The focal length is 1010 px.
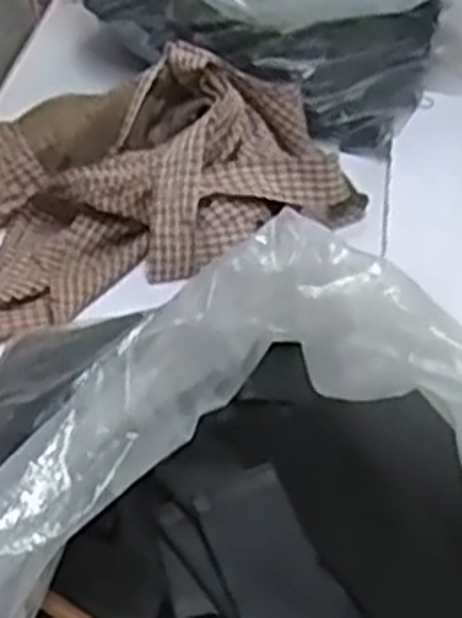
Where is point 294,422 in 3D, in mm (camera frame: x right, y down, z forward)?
(35, 63, 554)

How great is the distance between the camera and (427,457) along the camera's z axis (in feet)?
1.652

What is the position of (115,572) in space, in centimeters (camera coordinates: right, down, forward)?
(-6.4, 14.7, 55.4)

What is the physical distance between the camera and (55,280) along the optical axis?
78.6 cm

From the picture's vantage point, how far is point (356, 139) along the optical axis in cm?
94.0

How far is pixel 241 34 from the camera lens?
0.934 m

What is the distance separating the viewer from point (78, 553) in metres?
0.566

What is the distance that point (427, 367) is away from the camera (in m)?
0.458

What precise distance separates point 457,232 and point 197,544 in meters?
0.420

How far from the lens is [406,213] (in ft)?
2.797

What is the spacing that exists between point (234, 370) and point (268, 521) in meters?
0.083

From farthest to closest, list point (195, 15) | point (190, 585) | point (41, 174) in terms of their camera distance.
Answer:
1. point (195, 15)
2. point (41, 174)
3. point (190, 585)

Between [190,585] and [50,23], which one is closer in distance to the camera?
[190,585]

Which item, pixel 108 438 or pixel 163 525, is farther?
pixel 163 525

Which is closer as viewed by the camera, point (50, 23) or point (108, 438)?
point (108, 438)

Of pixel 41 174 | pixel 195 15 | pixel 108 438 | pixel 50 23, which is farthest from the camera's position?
pixel 50 23

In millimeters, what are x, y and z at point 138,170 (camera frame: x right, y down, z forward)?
(-72, -108, 809)

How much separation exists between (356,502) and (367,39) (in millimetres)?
562

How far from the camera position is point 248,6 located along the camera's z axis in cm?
90.9

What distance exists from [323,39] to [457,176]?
0.593 ft

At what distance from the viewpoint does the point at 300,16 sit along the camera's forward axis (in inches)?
36.66

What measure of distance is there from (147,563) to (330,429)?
0.124 meters

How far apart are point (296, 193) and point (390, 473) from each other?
378 mm
